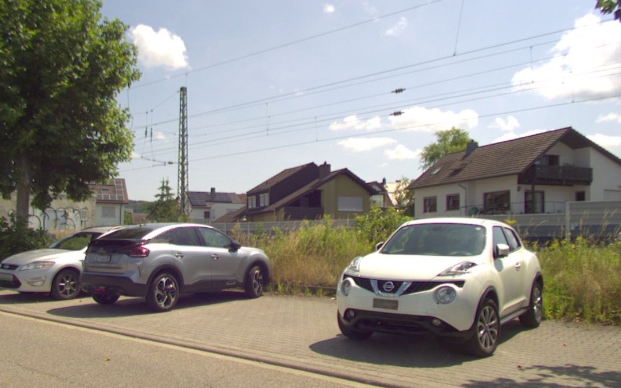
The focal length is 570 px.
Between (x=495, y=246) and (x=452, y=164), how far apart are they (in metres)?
47.4

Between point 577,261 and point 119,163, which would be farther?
point 119,163

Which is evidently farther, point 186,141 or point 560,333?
point 186,141

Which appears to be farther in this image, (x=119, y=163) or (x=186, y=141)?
(x=186, y=141)

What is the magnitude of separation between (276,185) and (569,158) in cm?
2334

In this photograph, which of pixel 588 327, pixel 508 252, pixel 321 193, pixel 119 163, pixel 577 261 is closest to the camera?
pixel 508 252

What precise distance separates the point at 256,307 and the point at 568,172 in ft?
133

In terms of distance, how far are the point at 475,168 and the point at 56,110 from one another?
41278 millimetres

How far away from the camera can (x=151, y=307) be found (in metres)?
9.36

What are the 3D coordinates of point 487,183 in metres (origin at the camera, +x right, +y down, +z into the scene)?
(13.83, -0.71, 48.34)

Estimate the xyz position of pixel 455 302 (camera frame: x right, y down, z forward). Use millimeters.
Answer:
(1557, 1154, 6490)

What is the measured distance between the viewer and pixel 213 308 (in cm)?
1038

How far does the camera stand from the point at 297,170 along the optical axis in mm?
55045

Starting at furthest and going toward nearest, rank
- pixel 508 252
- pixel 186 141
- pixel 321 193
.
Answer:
pixel 321 193 > pixel 186 141 > pixel 508 252

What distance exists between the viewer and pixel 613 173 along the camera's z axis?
47.4m

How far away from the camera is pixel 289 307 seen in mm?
10818

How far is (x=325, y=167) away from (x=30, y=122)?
3809cm

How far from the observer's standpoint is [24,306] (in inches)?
403

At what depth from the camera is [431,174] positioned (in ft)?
183

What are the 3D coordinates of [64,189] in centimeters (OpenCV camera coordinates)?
(-653, -13, 1444)

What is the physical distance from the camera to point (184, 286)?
9.97 meters

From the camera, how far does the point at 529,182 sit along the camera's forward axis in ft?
146

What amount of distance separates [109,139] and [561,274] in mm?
12007
